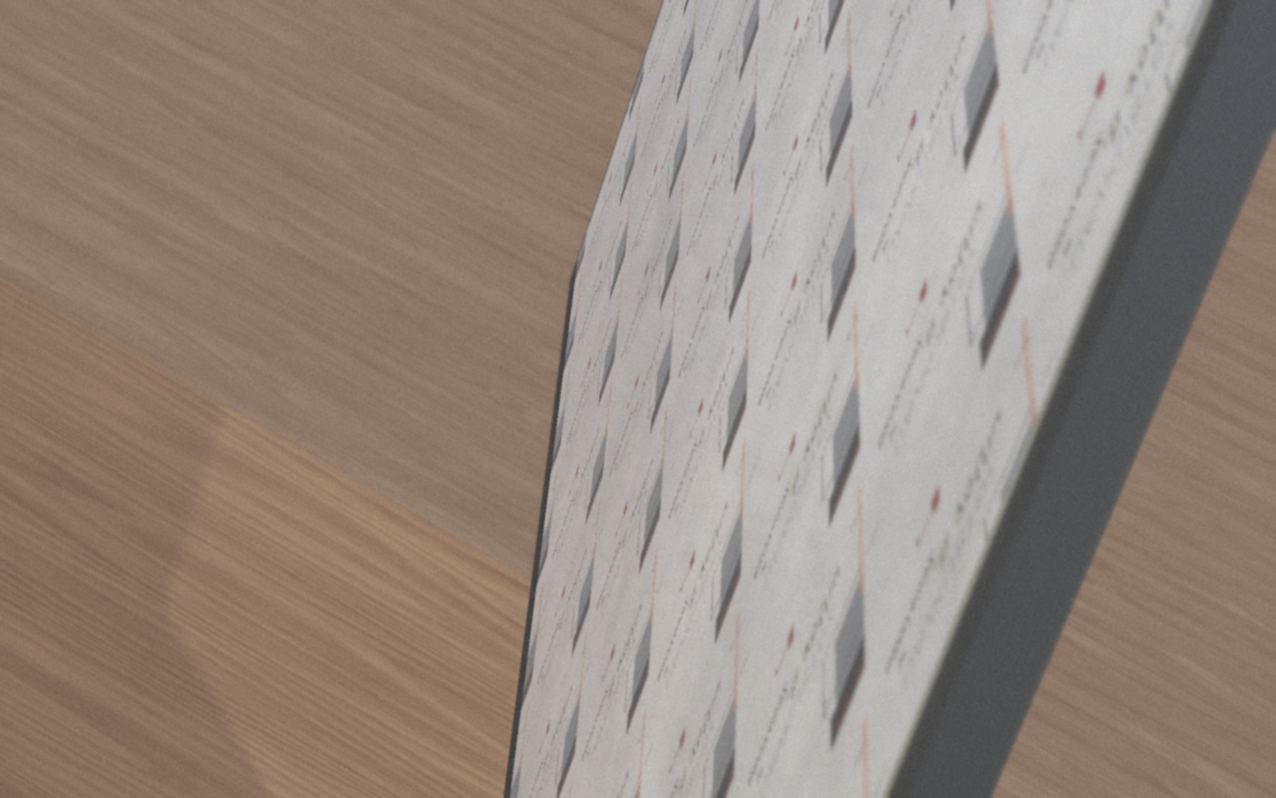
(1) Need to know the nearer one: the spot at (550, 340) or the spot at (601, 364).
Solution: The spot at (601, 364)
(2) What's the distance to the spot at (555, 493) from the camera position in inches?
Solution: 34.0 inches
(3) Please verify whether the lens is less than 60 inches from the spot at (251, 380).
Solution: No
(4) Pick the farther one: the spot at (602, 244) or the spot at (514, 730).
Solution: The spot at (602, 244)
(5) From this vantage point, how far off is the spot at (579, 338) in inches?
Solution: 36.1 inches
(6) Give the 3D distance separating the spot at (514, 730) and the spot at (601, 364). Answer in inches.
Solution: 3.5 inches
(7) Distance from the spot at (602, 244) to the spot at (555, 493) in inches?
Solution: 3.5 inches
